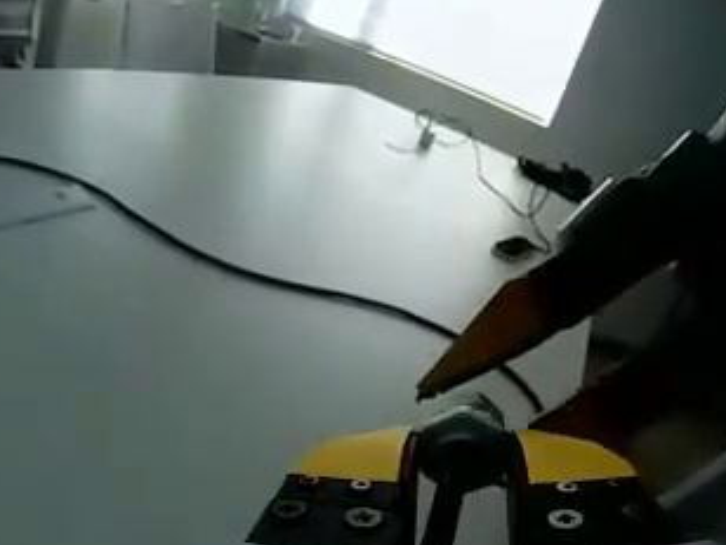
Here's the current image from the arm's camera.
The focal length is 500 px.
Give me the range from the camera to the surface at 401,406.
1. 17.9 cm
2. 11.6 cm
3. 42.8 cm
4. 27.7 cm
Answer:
3
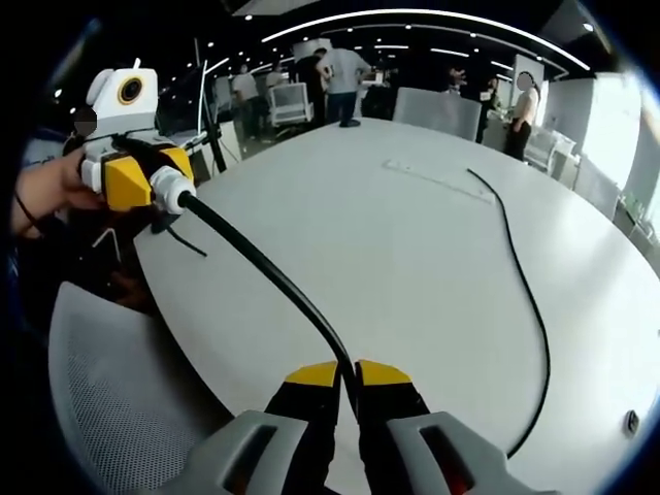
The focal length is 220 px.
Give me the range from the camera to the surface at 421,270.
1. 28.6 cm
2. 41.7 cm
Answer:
1
